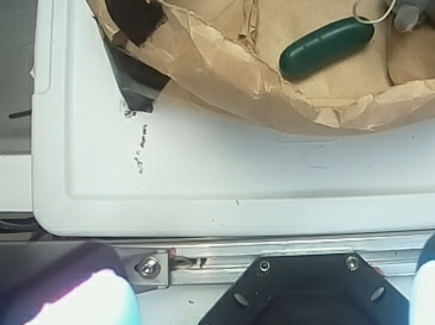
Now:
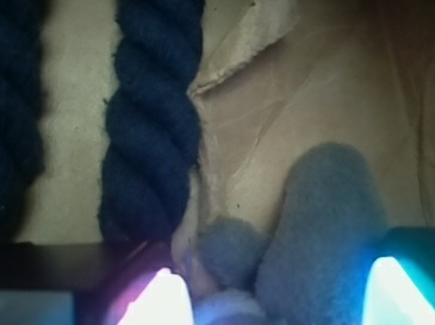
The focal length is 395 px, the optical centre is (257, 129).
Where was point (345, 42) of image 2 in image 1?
out of view
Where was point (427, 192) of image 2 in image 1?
out of view
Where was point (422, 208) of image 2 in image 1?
out of view
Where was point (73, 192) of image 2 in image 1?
out of view
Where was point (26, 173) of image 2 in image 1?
out of view
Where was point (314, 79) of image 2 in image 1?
out of view
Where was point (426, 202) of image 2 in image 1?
out of view
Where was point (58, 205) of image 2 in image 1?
out of view
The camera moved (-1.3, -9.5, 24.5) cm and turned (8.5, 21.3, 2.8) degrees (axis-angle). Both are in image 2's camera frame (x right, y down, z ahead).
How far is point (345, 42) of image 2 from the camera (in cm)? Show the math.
In image 1: out of view, so can't triangulate
Depth ≈ 9.4 cm
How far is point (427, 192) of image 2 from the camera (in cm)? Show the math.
In image 1: out of view, so can't triangulate
Depth ≈ 9.3 cm
